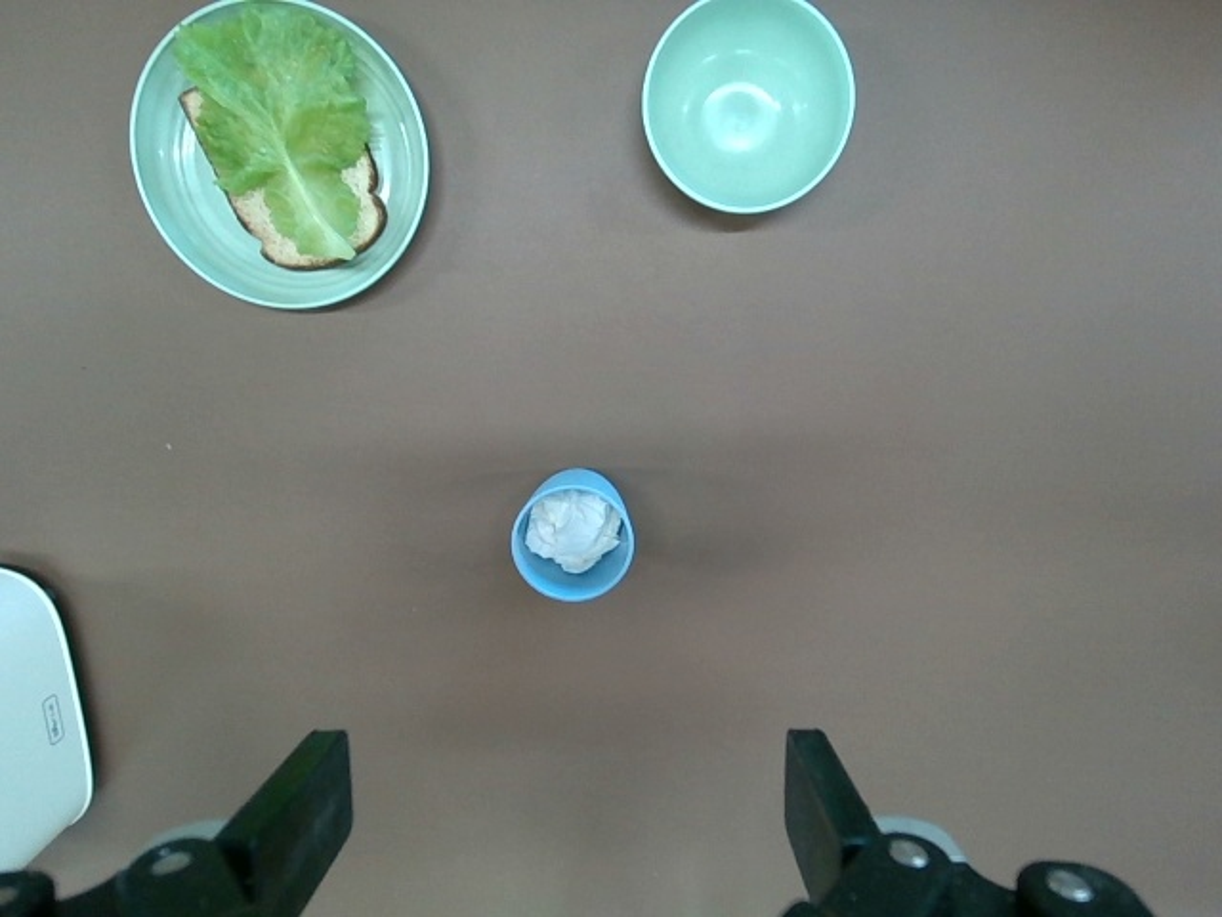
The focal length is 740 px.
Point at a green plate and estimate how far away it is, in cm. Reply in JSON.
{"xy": [188, 209], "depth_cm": 51.1}
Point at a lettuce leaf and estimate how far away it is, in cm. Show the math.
Position in the image: (281, 125)
Endpoints: (208, 157), (366, 112)
Size in pixels = √((366 - 208)² + (157 - 112)²) = 164 px
Actual size ≈ 11.1 cm
Distance from the camera = focal length × actual size / size in pixels = 740 × 11.1 / 164 = 50.1 cm
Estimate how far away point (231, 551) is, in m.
0.58
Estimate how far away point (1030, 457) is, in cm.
57.4
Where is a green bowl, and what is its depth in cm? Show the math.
Position in the image: (749, 100)
Endpoints: (642, 106), (854, 106)
Size in pixels = 854 - 642 = 212 px
Actual size ≈ 13.7 cm
Distance from the camera = focal length × actual size / size in pixels = 740 × 13.7 / 212 = 47.8 cm
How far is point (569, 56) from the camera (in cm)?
50.6
